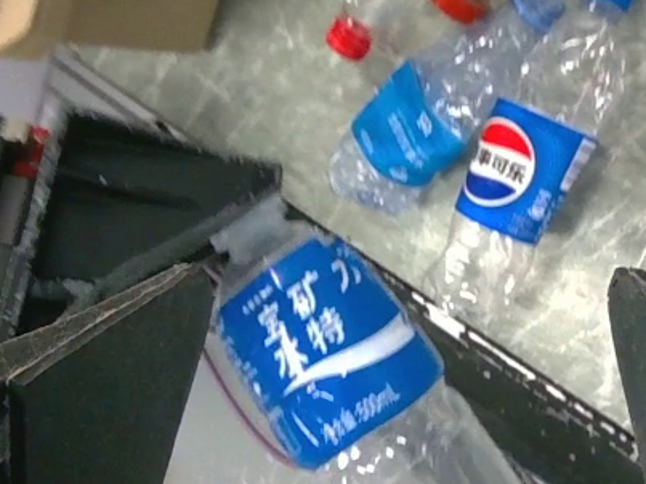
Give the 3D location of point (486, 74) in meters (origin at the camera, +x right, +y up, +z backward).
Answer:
(0.103, 0.106, -0.425)

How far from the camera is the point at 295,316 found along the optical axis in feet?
0.824

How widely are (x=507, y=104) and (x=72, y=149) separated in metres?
0.250

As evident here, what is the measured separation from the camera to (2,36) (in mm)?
477

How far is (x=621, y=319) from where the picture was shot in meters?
0.133

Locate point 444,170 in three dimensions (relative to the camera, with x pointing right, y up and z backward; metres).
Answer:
(0.088, 0.051, -0.489)

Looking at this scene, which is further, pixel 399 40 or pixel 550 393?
pixel 399 40

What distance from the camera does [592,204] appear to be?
16.71 inches

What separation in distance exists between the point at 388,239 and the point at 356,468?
29.6 cm

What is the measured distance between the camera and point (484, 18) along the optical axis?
1.455ft

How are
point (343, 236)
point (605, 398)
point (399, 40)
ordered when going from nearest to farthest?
point (605, 398) → point (399, 40) → point (343, 236)

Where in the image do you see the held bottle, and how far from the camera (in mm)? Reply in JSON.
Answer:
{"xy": [329, 346], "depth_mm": 246}

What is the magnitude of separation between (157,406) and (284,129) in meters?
0.464

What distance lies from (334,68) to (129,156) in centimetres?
30.8

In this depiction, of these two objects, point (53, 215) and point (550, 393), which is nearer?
point (53, 215)

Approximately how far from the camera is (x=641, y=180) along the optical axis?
1.321 ft

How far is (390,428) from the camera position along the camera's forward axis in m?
0.240

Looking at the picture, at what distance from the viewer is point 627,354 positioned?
0.129m
